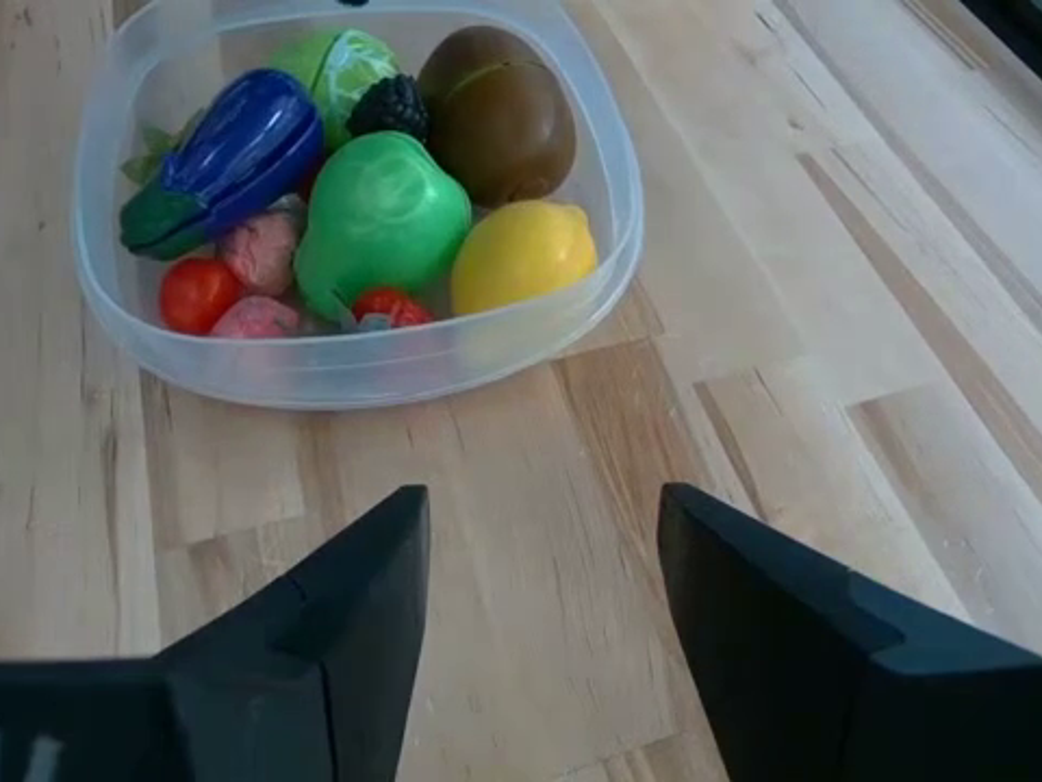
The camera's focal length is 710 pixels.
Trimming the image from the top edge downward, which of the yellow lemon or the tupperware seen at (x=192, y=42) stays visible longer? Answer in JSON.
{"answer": "the yellow lemon"}
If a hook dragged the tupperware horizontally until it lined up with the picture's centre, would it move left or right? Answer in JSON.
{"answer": "right"}
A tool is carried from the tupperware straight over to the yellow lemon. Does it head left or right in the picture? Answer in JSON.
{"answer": "right"}
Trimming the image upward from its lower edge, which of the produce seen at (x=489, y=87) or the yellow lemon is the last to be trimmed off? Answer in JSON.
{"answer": "the produce"}
